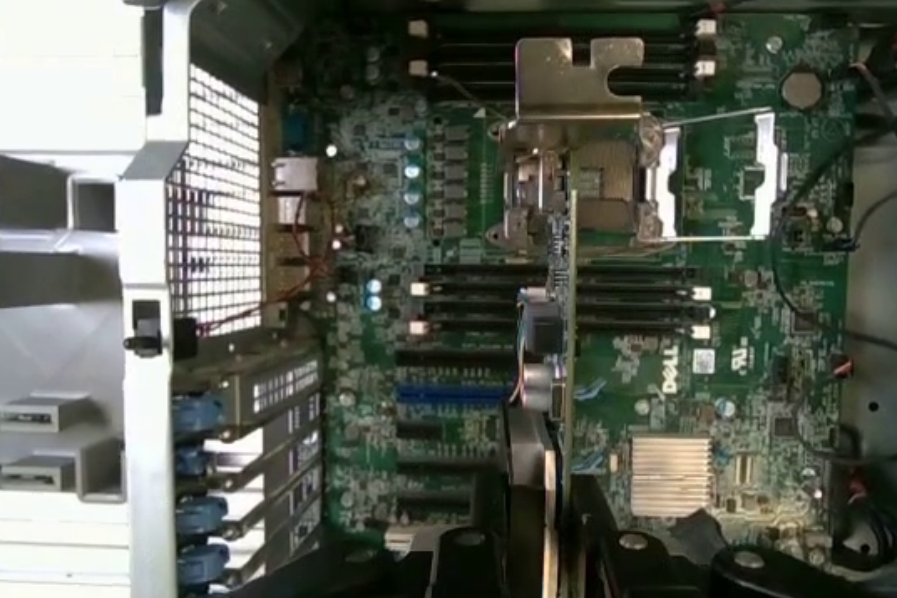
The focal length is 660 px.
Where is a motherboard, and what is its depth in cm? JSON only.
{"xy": [705, 397], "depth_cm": 35.8}
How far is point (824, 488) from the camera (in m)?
0.36
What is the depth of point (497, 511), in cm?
12.8
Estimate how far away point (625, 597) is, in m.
0.09
